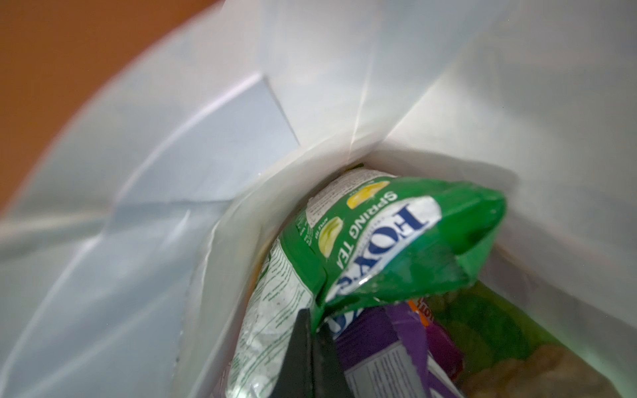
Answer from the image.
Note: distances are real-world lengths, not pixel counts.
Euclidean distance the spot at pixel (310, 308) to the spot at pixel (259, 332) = 3 cm
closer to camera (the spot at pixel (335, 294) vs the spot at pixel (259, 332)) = the spot at pixel (335, 294)
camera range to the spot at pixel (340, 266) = 9 cm
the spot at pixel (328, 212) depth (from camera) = 10 cm
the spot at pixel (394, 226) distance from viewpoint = 8 cm
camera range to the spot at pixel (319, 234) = 10 cm
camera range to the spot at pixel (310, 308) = 9 cm
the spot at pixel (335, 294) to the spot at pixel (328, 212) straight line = 3 cm
